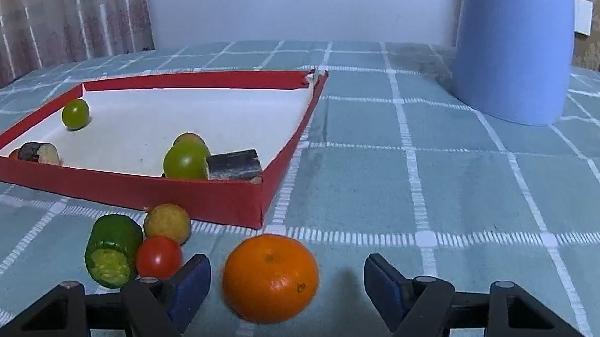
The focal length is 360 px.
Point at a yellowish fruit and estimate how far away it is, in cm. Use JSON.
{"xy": [169, 220], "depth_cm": 19.2}
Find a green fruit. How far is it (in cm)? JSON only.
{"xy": [75, 115], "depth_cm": 34.4}
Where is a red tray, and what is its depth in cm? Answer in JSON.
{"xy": [255, 113], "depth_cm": 34.2}
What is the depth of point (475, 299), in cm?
8.3
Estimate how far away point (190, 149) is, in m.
0.24
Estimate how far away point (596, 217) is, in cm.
19.0
